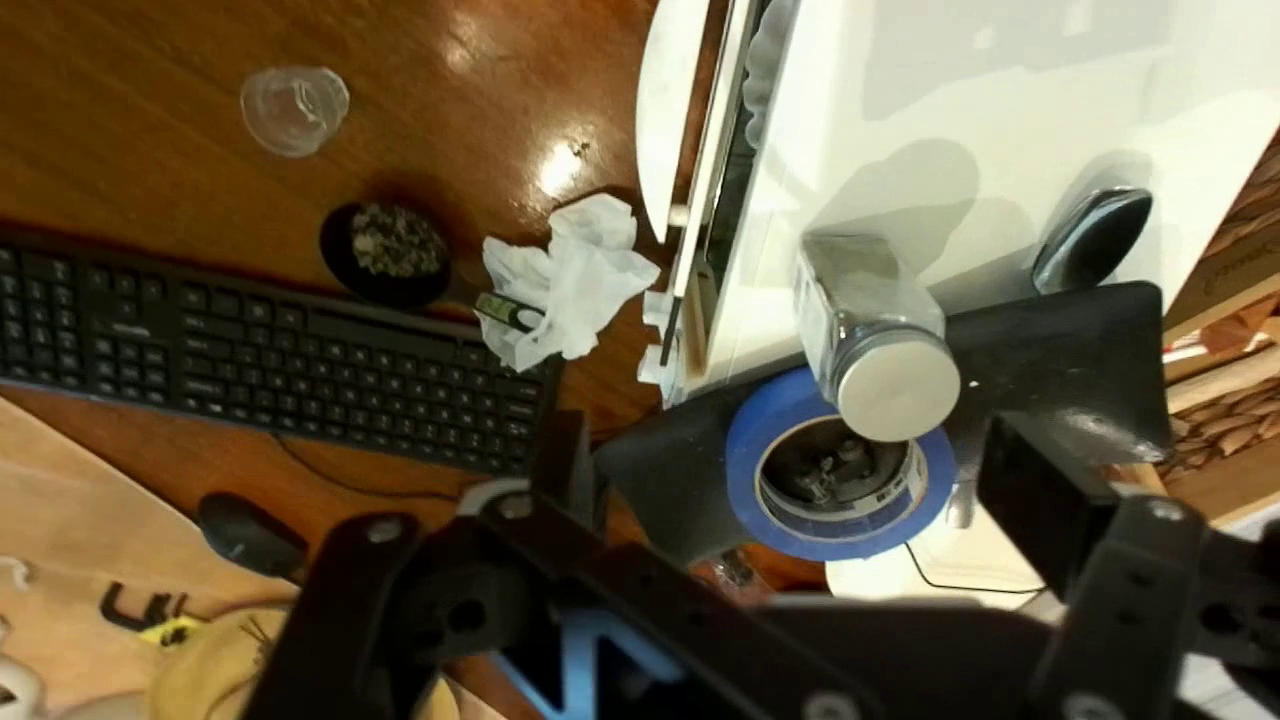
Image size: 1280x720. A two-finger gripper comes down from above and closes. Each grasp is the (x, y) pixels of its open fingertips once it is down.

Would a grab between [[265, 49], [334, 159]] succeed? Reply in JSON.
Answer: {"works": true}

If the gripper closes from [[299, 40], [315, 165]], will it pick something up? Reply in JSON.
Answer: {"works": true}

